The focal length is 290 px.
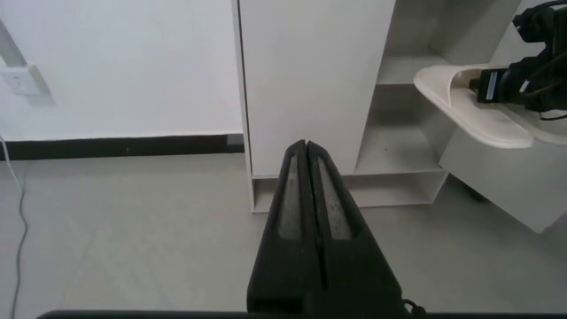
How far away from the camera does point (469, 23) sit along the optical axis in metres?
0.479

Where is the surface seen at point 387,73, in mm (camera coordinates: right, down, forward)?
(183, -150, 493)

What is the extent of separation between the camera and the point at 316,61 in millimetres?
394

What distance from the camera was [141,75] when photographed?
0.596 meters

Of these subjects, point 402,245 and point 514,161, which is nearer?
point 514,161

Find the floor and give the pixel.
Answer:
[133,231]

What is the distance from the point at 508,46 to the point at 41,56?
797mm

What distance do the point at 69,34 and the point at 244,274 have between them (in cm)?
55.1

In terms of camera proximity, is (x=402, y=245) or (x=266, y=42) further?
(x=402, y=245)

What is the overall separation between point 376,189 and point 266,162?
28.9 cm

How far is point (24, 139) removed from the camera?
26.08 inches

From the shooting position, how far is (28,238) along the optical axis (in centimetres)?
55.9

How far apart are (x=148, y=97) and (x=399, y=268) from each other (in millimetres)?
617

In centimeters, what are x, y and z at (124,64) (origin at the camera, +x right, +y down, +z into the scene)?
(-31.4, -19.6, 58.0)

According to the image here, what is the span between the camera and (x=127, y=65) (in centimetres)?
58.1

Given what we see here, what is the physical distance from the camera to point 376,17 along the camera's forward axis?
0.364 metres

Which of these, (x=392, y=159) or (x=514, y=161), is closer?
(x=514, y=161)

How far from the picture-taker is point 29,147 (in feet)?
2.208
